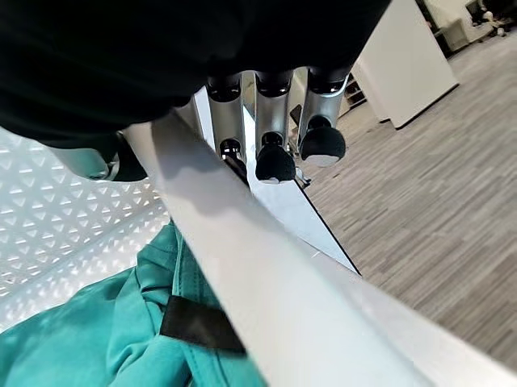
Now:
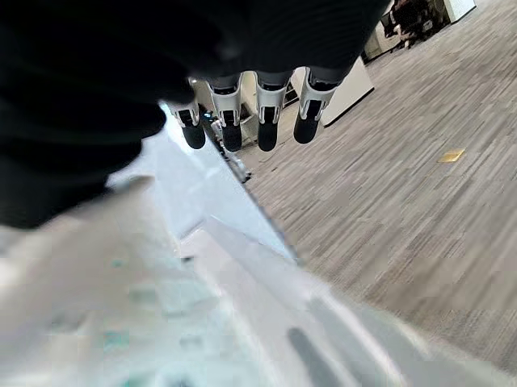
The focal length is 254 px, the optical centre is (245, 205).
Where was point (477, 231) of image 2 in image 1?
out of view
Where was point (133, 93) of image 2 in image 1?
on the gripper
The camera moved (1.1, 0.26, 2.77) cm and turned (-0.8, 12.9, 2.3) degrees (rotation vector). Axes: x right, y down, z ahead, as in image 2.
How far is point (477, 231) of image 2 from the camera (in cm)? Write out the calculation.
In image 1: out of view, so can't triangulate
Estimated depth: about 83.5 cm
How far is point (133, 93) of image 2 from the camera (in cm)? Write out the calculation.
In image 1: it moves with the camera, so can't triangulate
Estimated depth: about 7.8 cm
